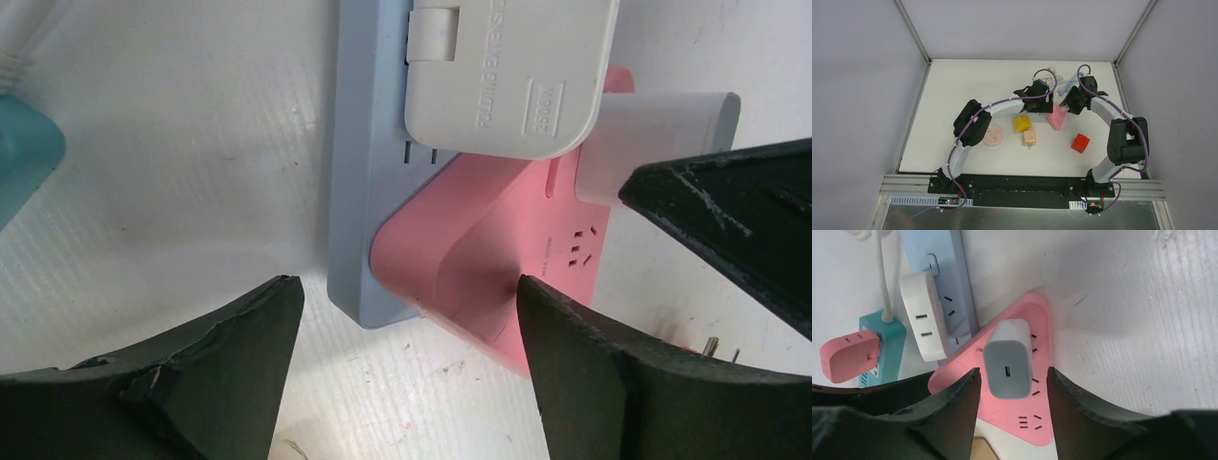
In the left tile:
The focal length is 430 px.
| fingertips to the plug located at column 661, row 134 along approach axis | 4cm |
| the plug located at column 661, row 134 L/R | right |
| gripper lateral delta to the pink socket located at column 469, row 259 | right: 2cm |
